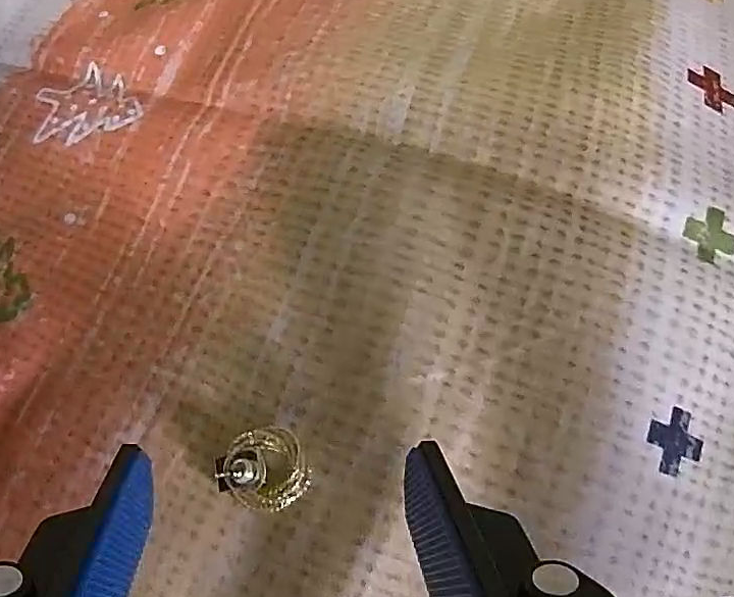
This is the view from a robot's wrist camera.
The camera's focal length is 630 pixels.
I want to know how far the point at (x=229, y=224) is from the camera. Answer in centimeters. 16.3 cm
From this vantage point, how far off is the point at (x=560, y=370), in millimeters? 143 mm
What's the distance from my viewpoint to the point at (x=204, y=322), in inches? 5.9 in
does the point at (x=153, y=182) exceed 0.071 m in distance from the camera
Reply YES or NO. YES
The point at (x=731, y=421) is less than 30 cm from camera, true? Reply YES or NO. YES
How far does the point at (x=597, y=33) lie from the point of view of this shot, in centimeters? 18.6 cm
